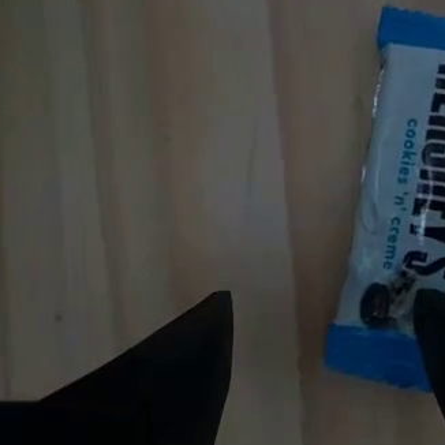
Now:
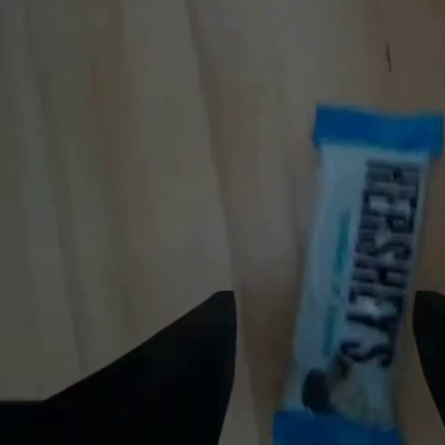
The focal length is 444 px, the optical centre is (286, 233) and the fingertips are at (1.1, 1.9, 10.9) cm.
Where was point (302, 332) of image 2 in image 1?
[362, 244]
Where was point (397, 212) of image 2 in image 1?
out of view
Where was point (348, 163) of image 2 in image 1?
[417, 65]
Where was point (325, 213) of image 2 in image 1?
[390, 119]
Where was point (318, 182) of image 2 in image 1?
[384, 85]
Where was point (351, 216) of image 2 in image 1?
[418, 124]
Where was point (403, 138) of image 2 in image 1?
out of view
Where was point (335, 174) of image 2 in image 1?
[402, 76]
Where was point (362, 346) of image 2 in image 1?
[427, 258]
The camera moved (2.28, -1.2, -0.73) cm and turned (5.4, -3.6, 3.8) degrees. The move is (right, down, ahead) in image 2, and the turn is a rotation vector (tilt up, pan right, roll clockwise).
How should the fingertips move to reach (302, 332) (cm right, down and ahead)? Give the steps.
Same point in image 1: (362, 244)
Lens distortion: small
With the camera's turn undone = (362, 244) rotated by (-5.4, 3.6, -3.8) degrees = (394, 280)
Disparity in x = 394 - 302 = 92 px
Pixels from centre = 394 - 286 = 108 px
Depth = (focal length * move right - pixels from centre * move ahead) / disparity = (444 * 2.28 - 108 * (-0.73)) / 92 = (1012.32 - (-78.84)) / 92 = 1091.16 / 92 = 11.9 cm
Right of the camera = (x - centre x) * depth / focal length = (302 - 286) * 11.9 / 444 = 0.4 cm
Down from the camera = (y - centre y) * depth / focal length = (332 - 233) * 11.9 / 444 = 2.7 cm
Offset = (right, down, depth) - fingertips = (0.4, 2.7, 11.9) - (1.1, 1.9, 10.9) = (-0.7, 0.8, 1.0) cm
Between the fingers? maybe
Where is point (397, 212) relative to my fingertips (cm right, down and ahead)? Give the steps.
Same point in image 1: out of view, so can't triangulate
Estimated depth ≈ 11.5 cm
Right of the camera = (x - centre x) * depth / focal length = (397 - 286) * 11.5 / 444 = 2.9 cm
Down from the camera = (y - centre y) * depth / focal length = (212 - 233) * 11.5 / 444 = -0.5 cm
Offset = (right, down, depth) - fingertips = (2.9, -0.5, 11.5) - (1.1, 1.9, 10.9) = (1.8, -2.4, 0.6) cm
Between the fingers? no
